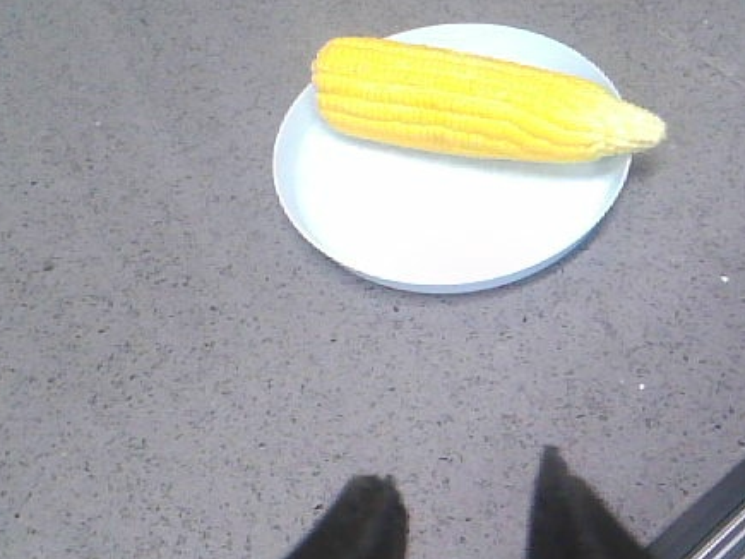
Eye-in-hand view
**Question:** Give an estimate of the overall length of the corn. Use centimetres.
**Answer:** 17.6 centimetres

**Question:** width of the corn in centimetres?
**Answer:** 4.7 centimetres

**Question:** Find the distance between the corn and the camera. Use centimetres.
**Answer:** 40.7 centimetres

